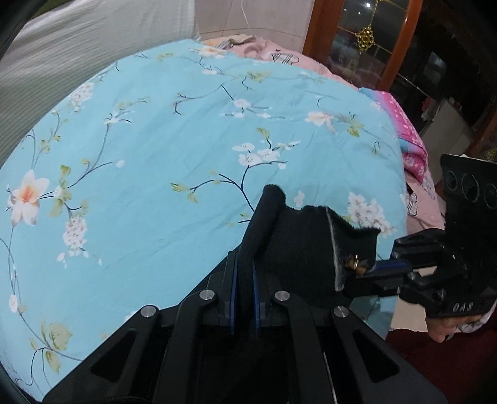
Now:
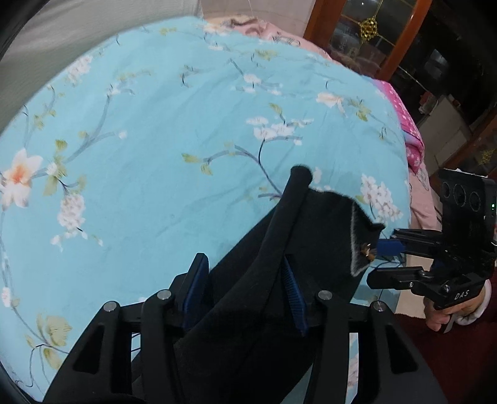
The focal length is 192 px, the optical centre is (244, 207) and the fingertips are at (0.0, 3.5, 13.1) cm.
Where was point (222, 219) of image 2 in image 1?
[205, 243]
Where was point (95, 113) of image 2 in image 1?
[96, 141]
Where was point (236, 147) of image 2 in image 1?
[220, 175]
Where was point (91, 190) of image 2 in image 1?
[92, 214]
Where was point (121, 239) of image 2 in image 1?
[117, 259]
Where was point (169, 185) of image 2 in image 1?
[159, 212]
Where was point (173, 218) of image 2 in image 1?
[162, 243]
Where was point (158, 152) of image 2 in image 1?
[150, 181]
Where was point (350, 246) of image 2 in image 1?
[333, 260]
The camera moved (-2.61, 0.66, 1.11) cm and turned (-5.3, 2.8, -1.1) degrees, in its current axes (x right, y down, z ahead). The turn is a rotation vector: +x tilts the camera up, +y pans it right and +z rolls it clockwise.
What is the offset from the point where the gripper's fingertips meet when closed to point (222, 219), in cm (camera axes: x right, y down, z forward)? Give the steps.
In image 1: (205, 243)
Lens distortion: small
Corrected for the turn = (205, 243) rotated by (5.3, -2.8, 1.1) degrees = (195, 224)
Shift in x = 195 - 222 = -27 px
Pixels from centre = 195 - 244 = -49 px
Depth = (focal length × move right - pixels from centre × move ahead) / shift = (192 × (-2.61) - (-49) × 1.11) / (-27) = (-501.12 - (-54.39)) / (-27) = -446.73 / (-27) = 16.5 cm
Right of the camera = (x - centre x) × depth / focal length = (222 - 244) × 16.5 / 192 = -1.9 cm
Down from the camera = (y - centre y) × depth / focal length = (219 - 207) × 16.5 / 192 = 1.0 cm
From the fingertips = (right, down, depth) - fingertips = (-1.9, 1.0, 16.5) - (0.0, 3.5, 13.1) = (-1.9, -2.5, 3.4) cm
Between the fingers? no
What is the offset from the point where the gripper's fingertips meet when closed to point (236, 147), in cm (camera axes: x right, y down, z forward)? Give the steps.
In image 1: (220, 175)
Lens distortion: small
Corrected for the turn = (220, 175) rotated by (5.3, -2.8, 1.1) degrees = (211, 156)
Shift in x = 211 - 236 = -25 px
Pixels from centre = 211 - 244 = -33 px
Depth = (focal length × move right - pixels from centre × move ahead) / shift = (192 × (-2.61) - (-33) × 1.11) / (-25) = (-501.12 - (-36.63)) / (-25) = -464.49 / (-25) = 18.6 cm
Right of the camera ≈ -0.8 cm
Down from the camera ≈ -6.0 cm
From the fingertips = (right, down, depth) - fingertips = (-0.8, -6.0, 18.6) - (0.0, 3.5, 13.1) = (-0.8, -9.5, 5.5) cm
Between the fingers? no
